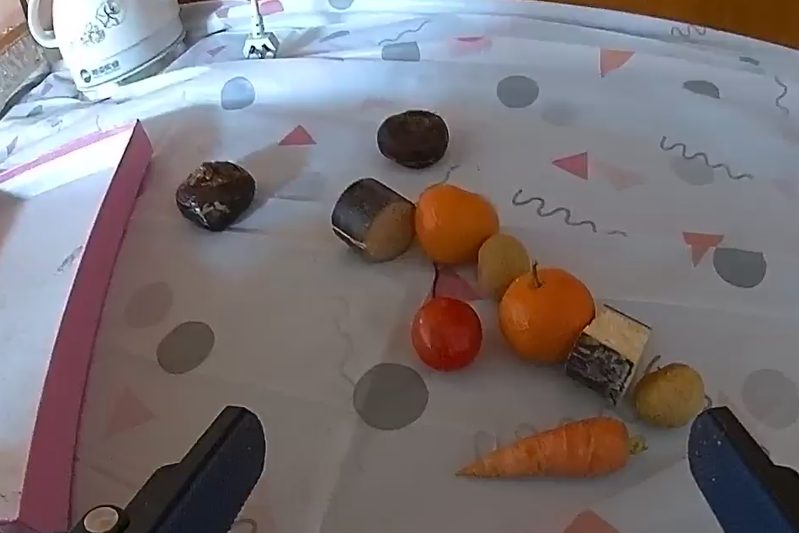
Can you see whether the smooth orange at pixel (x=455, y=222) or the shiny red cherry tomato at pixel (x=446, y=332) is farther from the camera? The smooth orange, by depth.
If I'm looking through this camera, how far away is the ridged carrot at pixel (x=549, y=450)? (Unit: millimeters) Estimated at 172 mm.
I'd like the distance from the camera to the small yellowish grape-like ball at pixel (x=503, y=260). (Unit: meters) Looks like 0.227 m.
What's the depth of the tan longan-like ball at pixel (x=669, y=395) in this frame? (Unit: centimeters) 17.9 cm or so.
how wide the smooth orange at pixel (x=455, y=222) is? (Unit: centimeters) The smooth orange at pixel (x=455, y=222): about 3.5 cm.
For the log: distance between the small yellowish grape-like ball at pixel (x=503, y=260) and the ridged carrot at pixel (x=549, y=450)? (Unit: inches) Somewhere around 3.4 in.
